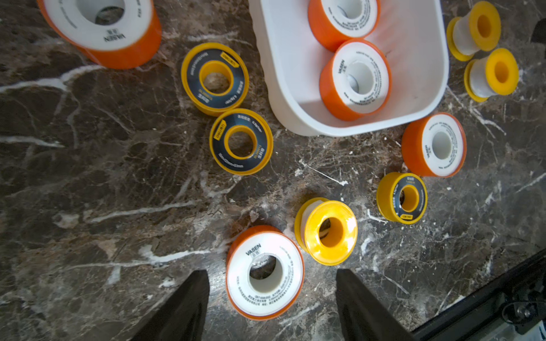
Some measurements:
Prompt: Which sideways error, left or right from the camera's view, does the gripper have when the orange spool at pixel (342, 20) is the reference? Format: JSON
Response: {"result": "left"}

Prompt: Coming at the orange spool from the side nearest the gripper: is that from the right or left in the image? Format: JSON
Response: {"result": "left"}

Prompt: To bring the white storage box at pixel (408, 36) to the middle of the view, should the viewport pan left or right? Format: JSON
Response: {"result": "right"}

